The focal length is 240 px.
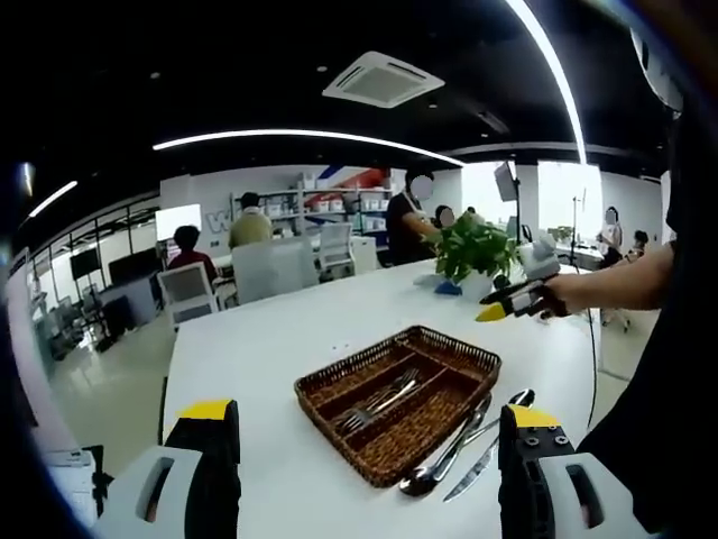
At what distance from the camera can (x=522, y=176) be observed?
155.90 inches

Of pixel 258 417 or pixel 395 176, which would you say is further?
pixel 395 176

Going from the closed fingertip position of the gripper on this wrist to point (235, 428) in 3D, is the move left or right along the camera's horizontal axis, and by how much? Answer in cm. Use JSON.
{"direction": "left", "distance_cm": 5.8}

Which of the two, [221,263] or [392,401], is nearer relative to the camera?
[392,401]

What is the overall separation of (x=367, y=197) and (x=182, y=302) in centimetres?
423.1

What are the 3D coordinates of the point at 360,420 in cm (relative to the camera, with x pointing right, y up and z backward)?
(-1.9, -21.7, -35.3)

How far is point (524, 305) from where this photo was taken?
33.0 centimetres

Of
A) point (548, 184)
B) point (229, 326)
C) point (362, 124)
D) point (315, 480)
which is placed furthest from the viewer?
point (548, 184)

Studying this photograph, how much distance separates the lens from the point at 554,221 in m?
3.57

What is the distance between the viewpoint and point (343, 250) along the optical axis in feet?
9.38

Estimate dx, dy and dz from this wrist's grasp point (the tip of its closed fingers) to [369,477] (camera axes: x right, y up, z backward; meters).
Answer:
(-0.001, -0.201, -0.121)

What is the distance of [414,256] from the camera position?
1.66 meters

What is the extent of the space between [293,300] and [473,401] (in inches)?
33.09

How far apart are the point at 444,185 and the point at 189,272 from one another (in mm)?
5714

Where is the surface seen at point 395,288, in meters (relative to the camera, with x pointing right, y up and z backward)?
(0.105, 0.009, -1.066)

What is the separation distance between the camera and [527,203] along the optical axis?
4018mm

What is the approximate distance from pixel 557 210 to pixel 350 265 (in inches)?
165.02

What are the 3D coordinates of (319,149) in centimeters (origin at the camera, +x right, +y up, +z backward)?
(-105.3, 278.6, -404.5)

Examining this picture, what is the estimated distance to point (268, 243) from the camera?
1166 millimetres

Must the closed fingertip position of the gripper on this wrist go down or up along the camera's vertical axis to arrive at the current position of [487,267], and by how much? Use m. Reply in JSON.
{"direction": "up", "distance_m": 0.130}

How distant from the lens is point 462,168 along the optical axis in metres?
4.87

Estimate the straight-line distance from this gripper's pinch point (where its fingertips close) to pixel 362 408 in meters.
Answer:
0.31

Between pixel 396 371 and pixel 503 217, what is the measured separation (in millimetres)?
4979

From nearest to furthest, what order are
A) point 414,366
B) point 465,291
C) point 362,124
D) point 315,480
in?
point 315,480 < point 414,366 < point 465,291 < point 362,124

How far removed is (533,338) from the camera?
562 millimetres

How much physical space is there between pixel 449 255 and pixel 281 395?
2.355 feet

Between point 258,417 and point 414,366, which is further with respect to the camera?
point 414,366
